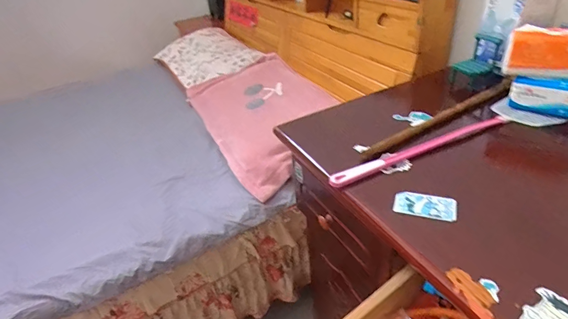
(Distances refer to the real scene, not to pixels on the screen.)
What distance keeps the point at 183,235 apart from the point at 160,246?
0.210ft

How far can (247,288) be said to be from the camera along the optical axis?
3.505 ft

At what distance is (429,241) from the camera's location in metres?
0.846

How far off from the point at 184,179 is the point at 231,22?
1.361m

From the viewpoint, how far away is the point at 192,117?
1392mm

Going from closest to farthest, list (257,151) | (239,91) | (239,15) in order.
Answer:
(257,151)
(239,91)
(239,15)

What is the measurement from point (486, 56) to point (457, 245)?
17.39 inches

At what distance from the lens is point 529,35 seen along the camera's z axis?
64.2 cm

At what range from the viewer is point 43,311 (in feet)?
2.629

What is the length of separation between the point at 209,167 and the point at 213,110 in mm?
349

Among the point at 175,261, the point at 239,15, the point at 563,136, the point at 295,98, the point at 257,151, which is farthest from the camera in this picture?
the point at 239,15

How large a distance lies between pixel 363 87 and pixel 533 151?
681 millimetres

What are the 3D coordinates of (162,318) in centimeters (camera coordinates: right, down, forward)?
(-32.8, 43.0, 96.9)

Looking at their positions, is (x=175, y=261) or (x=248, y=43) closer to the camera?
(x=175, y=261)

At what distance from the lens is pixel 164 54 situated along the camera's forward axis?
2113 millimetres

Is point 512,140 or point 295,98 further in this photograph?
point 295,98

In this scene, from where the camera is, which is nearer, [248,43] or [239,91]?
[239,91]

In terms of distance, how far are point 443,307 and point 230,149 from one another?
812 millimetres

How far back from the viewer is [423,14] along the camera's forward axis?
0.920 metres

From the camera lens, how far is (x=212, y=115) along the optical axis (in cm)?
140.9

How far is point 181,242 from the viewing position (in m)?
0.914

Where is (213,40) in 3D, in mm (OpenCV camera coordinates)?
(-376, -631, 1903)

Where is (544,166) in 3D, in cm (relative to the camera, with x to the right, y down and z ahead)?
(52.9, 1.3, 72.8)
